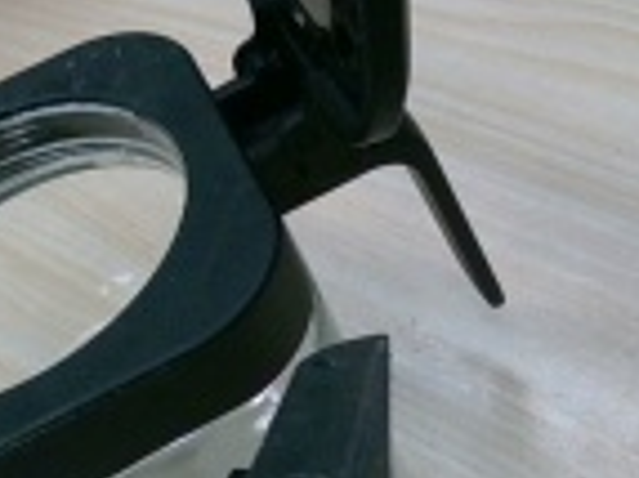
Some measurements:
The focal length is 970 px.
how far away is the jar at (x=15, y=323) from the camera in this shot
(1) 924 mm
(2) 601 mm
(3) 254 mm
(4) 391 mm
(3) 254 mm
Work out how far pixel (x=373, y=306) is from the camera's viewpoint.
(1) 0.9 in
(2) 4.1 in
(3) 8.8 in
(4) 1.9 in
(3) 8.8 in
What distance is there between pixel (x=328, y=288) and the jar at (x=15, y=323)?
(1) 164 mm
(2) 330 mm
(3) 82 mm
(3) 82 mm
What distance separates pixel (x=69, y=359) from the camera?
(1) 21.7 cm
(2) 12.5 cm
(2) 12.5 cm
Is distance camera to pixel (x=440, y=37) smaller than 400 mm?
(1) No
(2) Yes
(2) Yes
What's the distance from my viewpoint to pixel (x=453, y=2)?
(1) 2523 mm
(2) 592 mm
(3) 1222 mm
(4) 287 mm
(4) 287 mm
